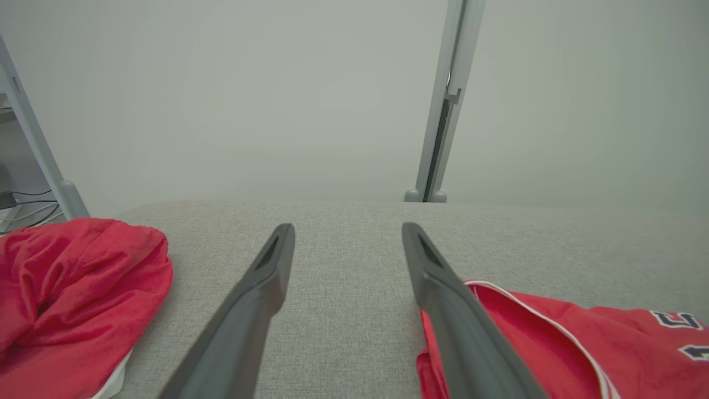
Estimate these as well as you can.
> Given the surface at (578,119) and the garment at (554,343), return the one closer to the camera.
the garment at (554,343)
> Please determine how far apart the garment at (554,343) and the surface at (445,177) are.
approximately 594 mm
> Between the surface at (332,364) and the surface at (353,218), which is further from where the shot was taken?
the surface at (353,218)
> Find the depth of the surface at (269,357).
approximately 194 mm
> Estimate, in the real 3D scene, the distance from the surface at (312,40) to the surface at (504,223).
approximately 519 mm
> Does the camera see the surface at (312,40) at a greater distance than the surface at (504,223)? (yes/no)
yes
